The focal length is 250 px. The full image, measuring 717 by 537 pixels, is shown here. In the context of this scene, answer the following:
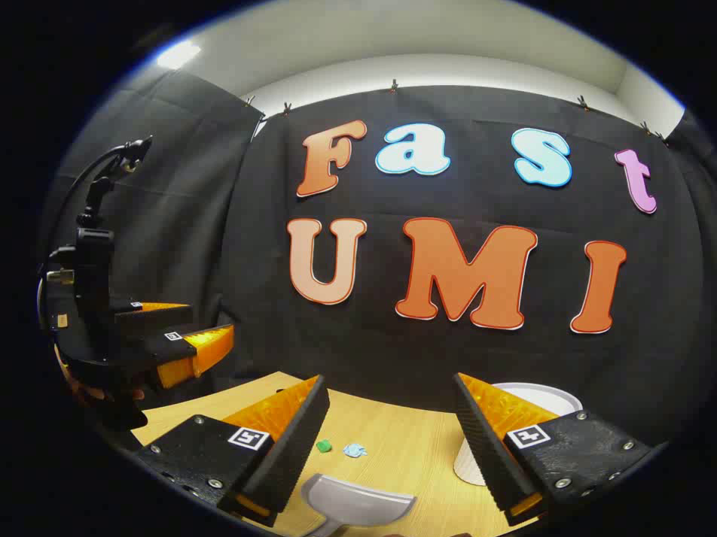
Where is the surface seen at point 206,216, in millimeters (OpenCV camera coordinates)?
(-532, -203, 697)

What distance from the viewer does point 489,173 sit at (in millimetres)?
476

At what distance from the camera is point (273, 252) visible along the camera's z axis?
75.6cm

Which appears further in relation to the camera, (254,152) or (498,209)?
(254,152)

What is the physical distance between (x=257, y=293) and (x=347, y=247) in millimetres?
352

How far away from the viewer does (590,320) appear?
35.2 centimetres

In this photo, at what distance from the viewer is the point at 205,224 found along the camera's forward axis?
0.695m

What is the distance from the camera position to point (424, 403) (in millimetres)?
550

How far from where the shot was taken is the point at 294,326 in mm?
741

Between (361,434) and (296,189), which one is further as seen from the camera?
(296,189)

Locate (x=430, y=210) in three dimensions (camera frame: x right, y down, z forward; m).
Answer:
(0.169, -0.160, 0.542)

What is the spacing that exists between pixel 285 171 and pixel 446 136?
0.559 m

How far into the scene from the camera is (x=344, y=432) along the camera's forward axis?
459mm

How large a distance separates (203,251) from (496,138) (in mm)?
955

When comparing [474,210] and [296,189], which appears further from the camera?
[296,189]

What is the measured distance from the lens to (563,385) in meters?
0.370

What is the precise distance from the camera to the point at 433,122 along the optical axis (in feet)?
1.775

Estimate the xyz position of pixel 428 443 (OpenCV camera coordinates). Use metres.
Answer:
(0.150, 0.471, 0.406)

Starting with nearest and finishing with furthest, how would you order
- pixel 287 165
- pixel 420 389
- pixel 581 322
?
pixel 581 322, pixel 420 389, pixel 287 165

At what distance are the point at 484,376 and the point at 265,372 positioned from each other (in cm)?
68.9

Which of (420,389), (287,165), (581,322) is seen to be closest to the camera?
(581,322)

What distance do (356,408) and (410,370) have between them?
0.691 ft

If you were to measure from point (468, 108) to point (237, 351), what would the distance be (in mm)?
1128
